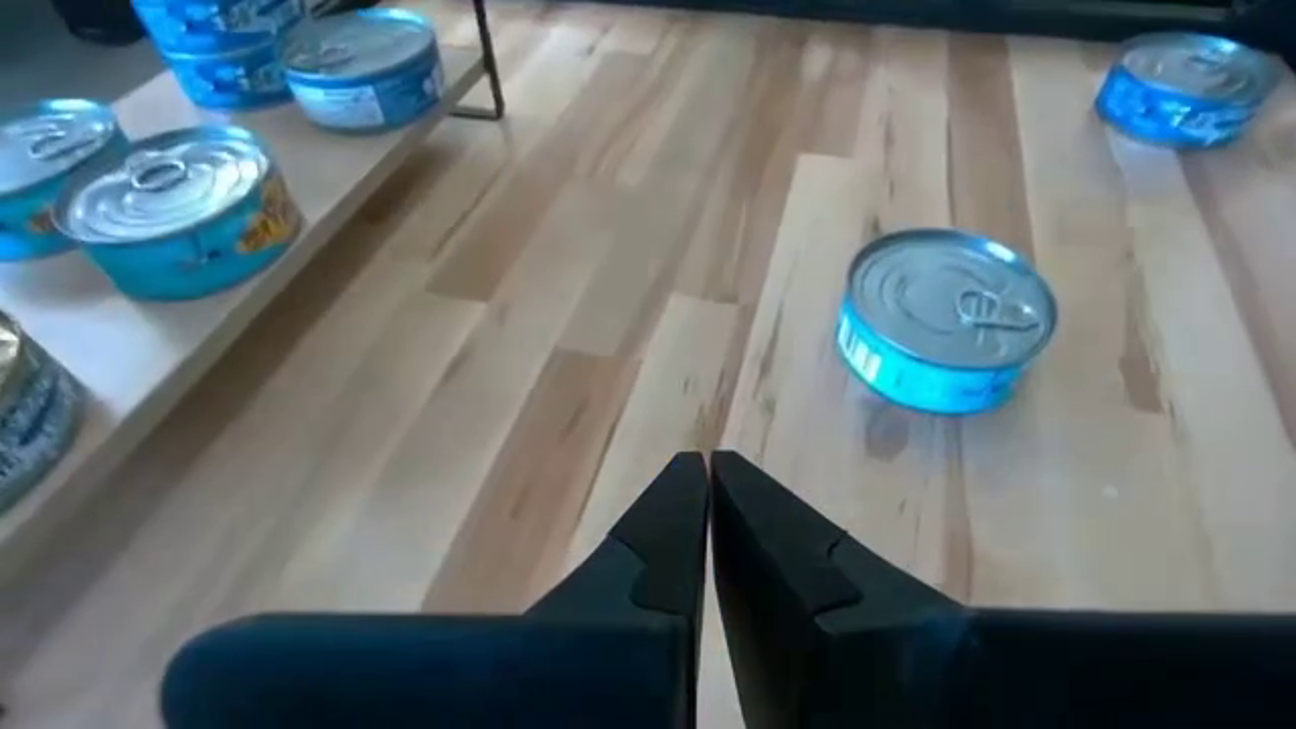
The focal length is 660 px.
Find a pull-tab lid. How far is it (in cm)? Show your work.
Position in the image: (946, 320)
Endpoints: (851, 282), (1055, 314)
Span in pixels = sqrt((1055 - 851)**2 + (314 - 282)**2) = 206 px
Physical span ~ 8.3 cm
Distance = focal length * physical span / span in pixels = 660 * 8.3 / 206 = 26.6 cm
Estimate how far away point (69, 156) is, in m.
0.294
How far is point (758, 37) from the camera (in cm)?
52.4
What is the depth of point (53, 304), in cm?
27.7
